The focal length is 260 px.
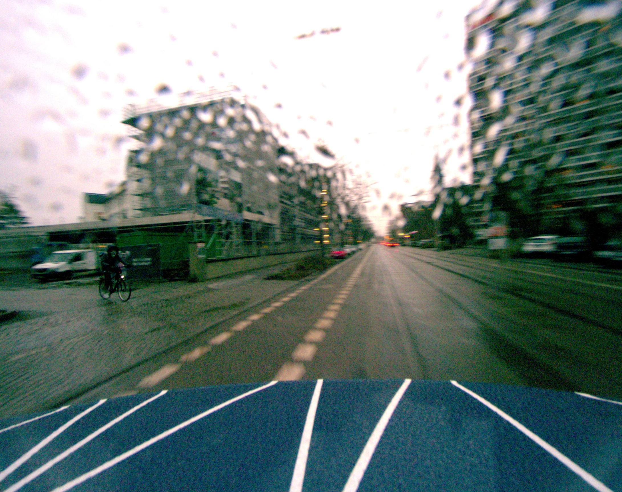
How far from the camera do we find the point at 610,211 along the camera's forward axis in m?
20.1

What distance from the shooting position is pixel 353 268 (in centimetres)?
1689

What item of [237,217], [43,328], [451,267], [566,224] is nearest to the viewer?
[43,328]

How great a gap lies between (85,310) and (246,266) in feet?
31.4

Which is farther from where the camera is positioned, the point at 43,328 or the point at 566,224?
the point at 566,224

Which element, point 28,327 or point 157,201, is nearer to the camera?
point 28,327

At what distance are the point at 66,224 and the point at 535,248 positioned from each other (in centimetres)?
4990

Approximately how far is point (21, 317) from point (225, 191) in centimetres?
1088

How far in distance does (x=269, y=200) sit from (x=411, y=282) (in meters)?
33.7

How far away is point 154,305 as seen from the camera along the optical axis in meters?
8.57

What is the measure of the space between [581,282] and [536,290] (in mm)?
2559

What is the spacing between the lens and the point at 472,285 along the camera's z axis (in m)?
8.53

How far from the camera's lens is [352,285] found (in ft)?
33.5

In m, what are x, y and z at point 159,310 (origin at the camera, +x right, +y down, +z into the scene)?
(-4.52, 1.95, 7.97)

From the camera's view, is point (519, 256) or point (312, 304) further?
point (519, 256)

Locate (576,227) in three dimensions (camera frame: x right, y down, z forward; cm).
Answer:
(2208, -152, 2070)

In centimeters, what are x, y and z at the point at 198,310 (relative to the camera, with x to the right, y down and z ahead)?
(-338, 195, 793)

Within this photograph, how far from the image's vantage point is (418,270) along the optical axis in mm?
13516

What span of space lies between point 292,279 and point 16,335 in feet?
31.6

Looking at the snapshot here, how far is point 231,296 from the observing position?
9747 millimetres

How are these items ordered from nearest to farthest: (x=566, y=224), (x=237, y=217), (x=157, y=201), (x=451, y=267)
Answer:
(x=451, y=267)
(x=237, y=217)
(x=566, y=224)
(x=157, y=201)

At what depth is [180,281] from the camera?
42.7ft

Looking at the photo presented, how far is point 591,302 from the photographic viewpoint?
228 inches
